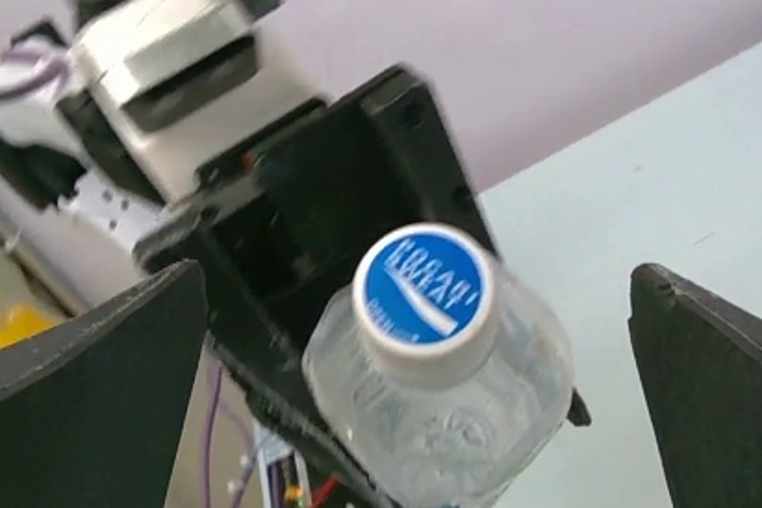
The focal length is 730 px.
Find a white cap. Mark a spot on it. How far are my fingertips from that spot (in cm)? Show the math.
Where the fingertips would meet: at (415, 275), depth ≈ 14.9 cm
White cap: at (423, 286), depth ≈ 15.2 cm
Ahead = object depth − fingertip depth = 15.2 − 14.9 = 0.3 cm
Right of the fingertips ≈ 0.2 cm
Down from the fingertips ≈ 0.3 cm
Straight-line distance = √(ahead² + right² + down²) = √(0.3² + 0.2² + 0.3²) = 0.5 cm
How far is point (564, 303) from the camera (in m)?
0.701
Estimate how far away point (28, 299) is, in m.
0.808
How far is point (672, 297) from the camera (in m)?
0.124
